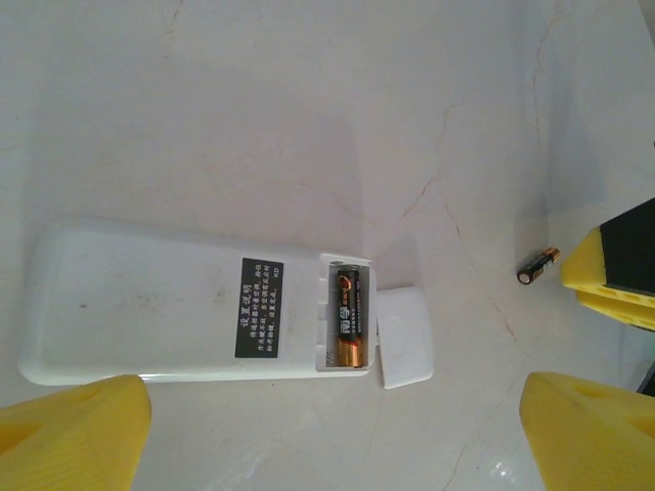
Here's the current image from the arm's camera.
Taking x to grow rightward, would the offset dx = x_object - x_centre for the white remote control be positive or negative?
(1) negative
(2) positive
(1) negative
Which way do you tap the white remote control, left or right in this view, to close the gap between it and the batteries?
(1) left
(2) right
(2) right
